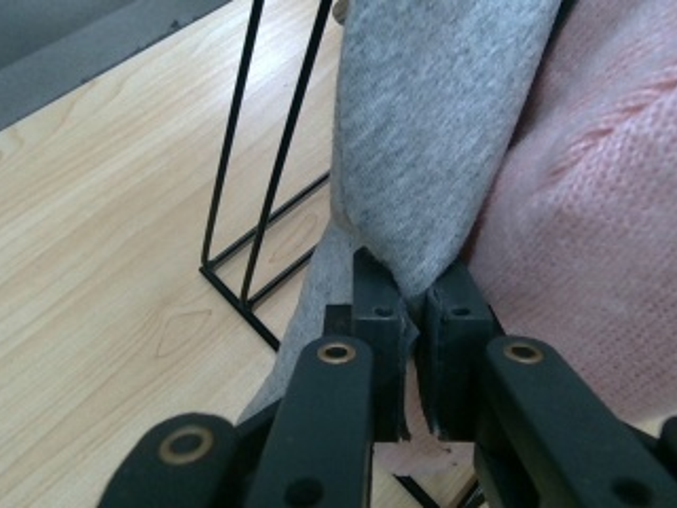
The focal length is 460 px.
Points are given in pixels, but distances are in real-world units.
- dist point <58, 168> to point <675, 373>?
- Around 301 mm
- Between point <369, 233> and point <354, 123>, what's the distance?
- Around 22 mm
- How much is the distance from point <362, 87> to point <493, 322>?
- Around 47 mm
